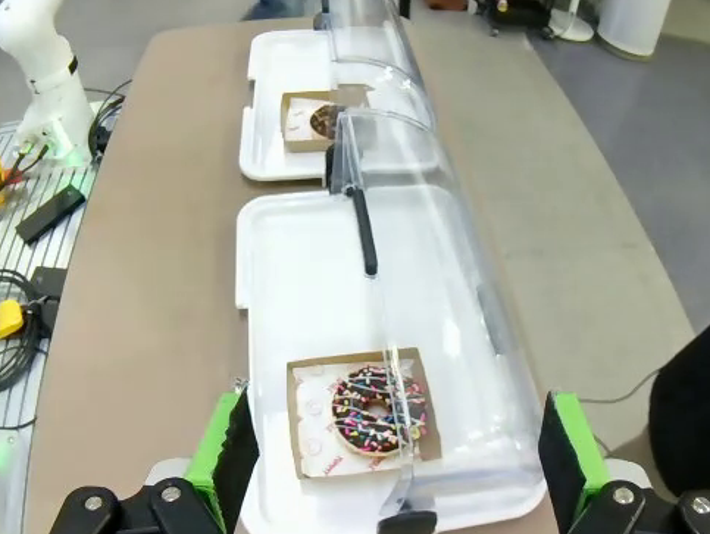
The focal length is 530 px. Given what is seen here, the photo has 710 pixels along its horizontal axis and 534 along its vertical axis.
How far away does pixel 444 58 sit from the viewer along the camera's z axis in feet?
8.717

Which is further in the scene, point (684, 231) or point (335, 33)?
point (684, 231)

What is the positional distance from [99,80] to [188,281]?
2.234 meters

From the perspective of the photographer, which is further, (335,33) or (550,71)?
(550,71)

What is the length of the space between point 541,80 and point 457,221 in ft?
7.828

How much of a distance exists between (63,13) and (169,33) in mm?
2698

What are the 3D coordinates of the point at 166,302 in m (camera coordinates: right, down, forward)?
(-0.238, 0.044, 0.651)

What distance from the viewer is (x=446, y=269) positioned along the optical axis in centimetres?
49.5

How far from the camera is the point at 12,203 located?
0.970 metres

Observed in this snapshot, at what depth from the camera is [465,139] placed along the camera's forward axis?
87.58 inches

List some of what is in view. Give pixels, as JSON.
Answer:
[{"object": "sprinkled donut", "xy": [381, 408]}]

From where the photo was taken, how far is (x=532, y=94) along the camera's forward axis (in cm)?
247.6

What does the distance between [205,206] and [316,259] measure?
195mm

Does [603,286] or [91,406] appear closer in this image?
[91,406]

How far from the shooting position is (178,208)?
2.459 feet

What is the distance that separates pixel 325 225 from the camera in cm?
71.8

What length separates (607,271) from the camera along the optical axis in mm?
1824

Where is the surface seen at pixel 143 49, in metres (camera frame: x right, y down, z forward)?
(-1.132, -1.158, 2.556)
